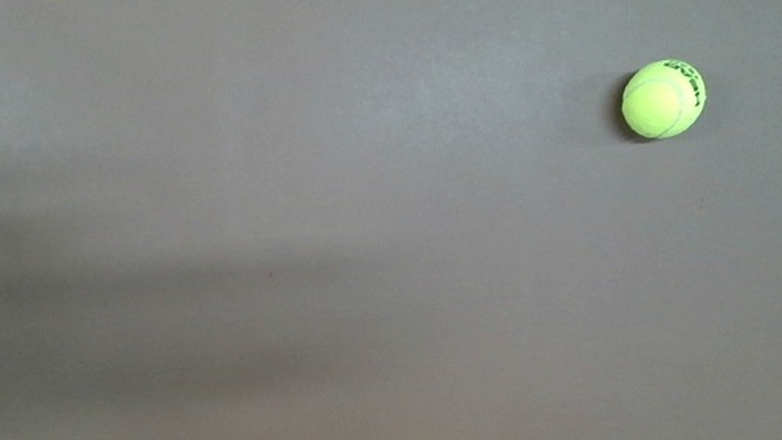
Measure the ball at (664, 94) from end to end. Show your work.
Physical span ≈ 6.4 cm
Edge pixels: (664, 60), (664, 136)
Apparent span = 136 − 60 = 76 px
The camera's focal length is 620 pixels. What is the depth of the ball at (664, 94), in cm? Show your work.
Depth = focal length × physical span / apparent span = 620 × 6.4 / 76 = 52.2 cm
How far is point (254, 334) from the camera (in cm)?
64.6
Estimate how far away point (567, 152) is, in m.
0.590
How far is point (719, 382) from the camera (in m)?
0.636
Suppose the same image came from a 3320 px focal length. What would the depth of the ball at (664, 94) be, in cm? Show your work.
Depth = focal length × physical span / apparent span = 3320 × 6.4 / 76 = 279.6 cm
